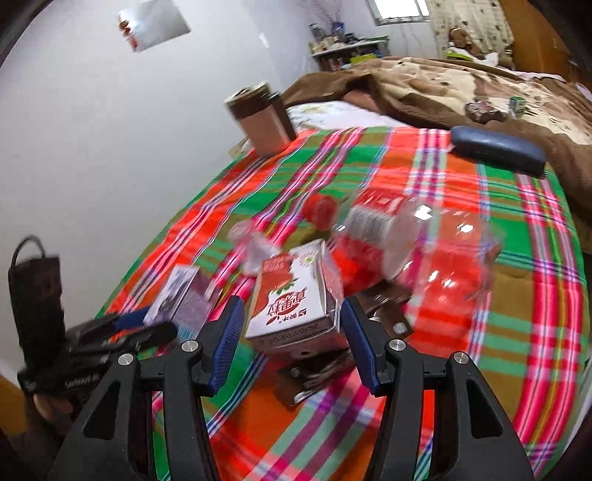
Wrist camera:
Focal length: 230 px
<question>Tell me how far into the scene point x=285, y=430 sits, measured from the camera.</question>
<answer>I'd say 10.9 cm.</answer>
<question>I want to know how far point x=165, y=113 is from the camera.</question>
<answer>Looks like 95.4 cm.</answer>
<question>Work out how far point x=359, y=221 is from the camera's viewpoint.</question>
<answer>Estimated at 13.6 cm.</answer>
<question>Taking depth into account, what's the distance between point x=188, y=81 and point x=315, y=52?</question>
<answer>They're about 148.2 cm apart.</answer>
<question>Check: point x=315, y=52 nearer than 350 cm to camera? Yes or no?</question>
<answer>yes</answer>
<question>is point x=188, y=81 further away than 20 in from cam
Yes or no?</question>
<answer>yes</answer>
